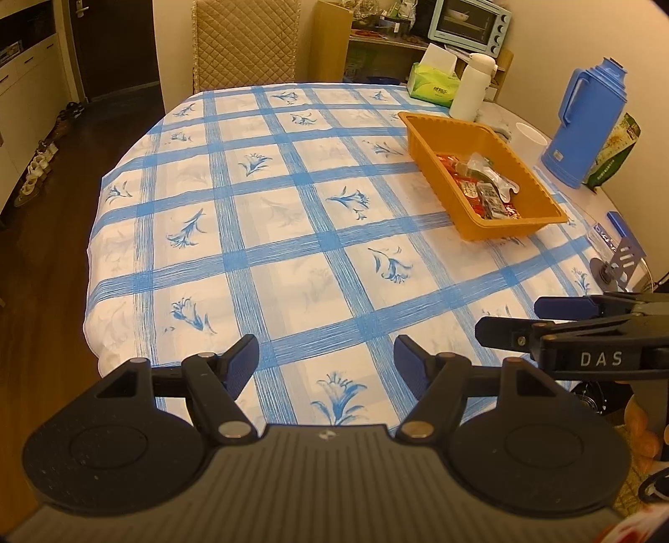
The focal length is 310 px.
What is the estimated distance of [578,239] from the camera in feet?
1.517

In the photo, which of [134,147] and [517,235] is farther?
[134,147]

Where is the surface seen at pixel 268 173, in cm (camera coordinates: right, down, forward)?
(-8.5, -13.4, 44.0)

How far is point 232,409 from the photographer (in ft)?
0.221

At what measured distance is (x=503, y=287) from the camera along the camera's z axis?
36.6 centimetres

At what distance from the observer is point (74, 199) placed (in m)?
1.354

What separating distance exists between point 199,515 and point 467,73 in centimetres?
80.6

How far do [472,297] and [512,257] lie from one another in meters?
0.121

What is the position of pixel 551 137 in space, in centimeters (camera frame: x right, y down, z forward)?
(104.1, -58.9, 107.5)

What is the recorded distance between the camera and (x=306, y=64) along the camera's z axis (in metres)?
1.319

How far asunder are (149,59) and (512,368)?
10.623ft

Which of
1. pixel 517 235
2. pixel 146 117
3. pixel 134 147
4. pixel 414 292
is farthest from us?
pixel 146 117

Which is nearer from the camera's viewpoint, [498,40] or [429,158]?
[429,158]

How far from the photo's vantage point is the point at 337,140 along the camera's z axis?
0.516m

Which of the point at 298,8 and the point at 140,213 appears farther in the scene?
the point at 298,8

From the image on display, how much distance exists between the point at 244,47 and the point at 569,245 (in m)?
1.267

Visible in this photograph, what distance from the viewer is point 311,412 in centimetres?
25.7

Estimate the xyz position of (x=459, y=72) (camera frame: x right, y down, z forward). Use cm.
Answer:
(61.9, -89.7, 115.3)

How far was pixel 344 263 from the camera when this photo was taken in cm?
35.8

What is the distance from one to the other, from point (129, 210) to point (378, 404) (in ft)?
1.306

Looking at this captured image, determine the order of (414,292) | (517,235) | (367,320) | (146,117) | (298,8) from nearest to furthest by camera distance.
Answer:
(367,320) → (414,292) → (517,235) → (298,8) → (146,117)

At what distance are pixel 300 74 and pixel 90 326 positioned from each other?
1482 mm

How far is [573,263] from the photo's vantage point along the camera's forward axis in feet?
1.374
